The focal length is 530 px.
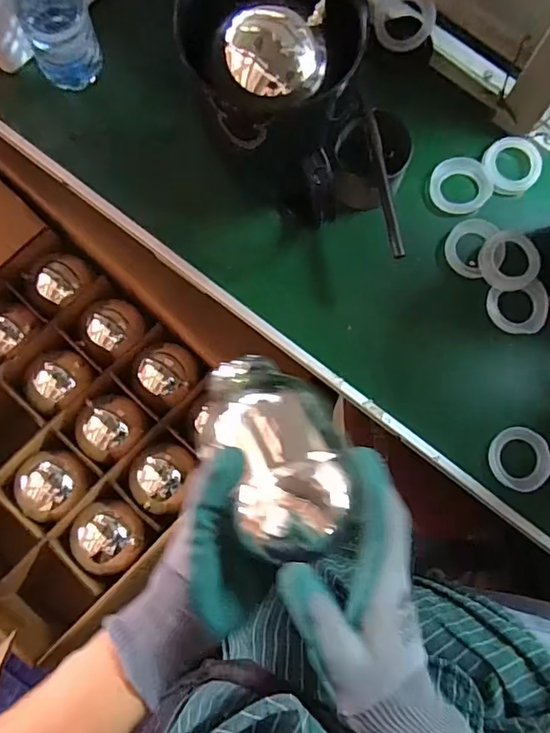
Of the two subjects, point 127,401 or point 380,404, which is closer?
point 380,404

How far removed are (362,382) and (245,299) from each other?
153 millimetres

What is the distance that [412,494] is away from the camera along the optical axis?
1.776ft

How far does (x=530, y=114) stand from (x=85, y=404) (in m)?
0.639

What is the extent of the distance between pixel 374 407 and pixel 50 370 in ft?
1.641

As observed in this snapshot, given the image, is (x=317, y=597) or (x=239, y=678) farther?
(x=239, y=678)

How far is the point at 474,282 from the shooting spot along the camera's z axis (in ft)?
1.766

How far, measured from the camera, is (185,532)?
0.334 metres

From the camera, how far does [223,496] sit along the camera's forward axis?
334 millimetres

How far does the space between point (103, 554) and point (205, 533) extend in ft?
1.472

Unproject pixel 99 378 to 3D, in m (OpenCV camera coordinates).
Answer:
(-0.250, 0.019, 0.752)

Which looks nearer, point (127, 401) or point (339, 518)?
point (339, 518)

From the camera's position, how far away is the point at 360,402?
51.6cm

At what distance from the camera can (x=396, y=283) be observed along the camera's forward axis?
0.543 m

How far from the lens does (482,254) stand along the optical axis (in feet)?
1.759

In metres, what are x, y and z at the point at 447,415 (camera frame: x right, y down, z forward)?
(0.173, 0.051, 0.526)

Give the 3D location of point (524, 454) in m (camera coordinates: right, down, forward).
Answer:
(0.243, 0.087, 0.509)

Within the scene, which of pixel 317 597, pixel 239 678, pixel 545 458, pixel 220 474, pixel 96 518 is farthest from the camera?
pixel 96 518

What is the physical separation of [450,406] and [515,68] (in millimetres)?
338

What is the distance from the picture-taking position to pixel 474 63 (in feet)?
1.923

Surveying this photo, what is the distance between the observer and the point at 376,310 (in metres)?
0.541

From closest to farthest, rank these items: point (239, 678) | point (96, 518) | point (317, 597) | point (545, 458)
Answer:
point (317, 597)
point (239, 678)
point (545, 458)
point (96, 518)

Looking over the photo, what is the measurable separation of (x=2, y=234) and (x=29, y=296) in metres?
0.091
